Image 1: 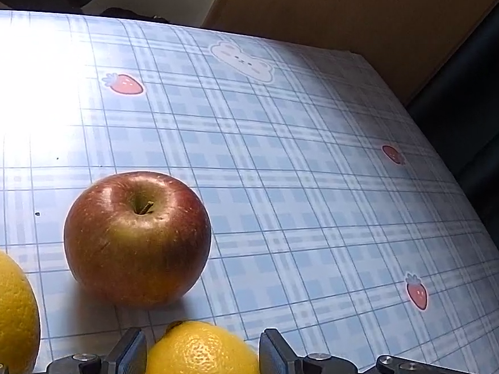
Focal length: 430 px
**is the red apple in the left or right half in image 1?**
left

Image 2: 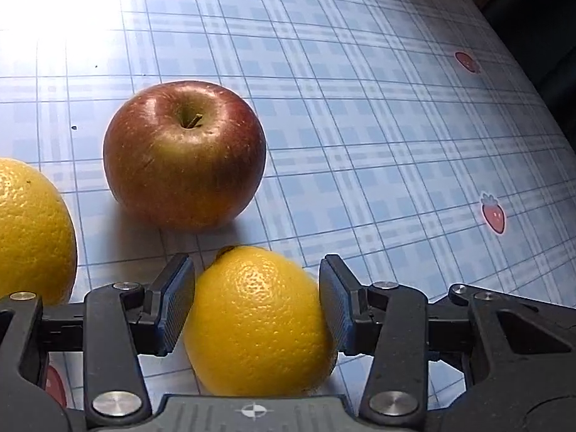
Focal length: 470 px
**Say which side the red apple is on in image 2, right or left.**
left

